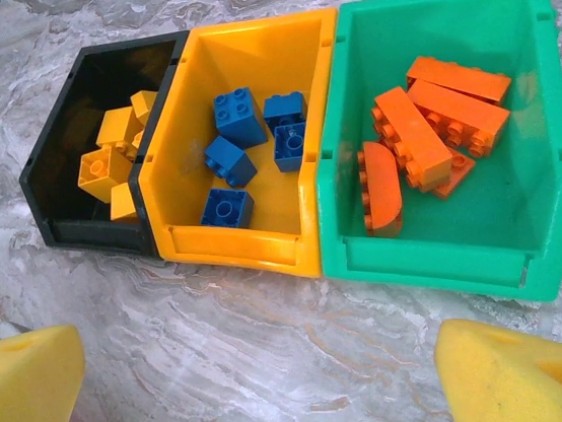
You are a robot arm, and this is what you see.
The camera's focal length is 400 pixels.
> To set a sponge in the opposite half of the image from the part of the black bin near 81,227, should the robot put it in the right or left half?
Right.
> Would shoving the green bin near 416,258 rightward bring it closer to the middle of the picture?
No.
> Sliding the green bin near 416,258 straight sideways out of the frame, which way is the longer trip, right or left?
Left.
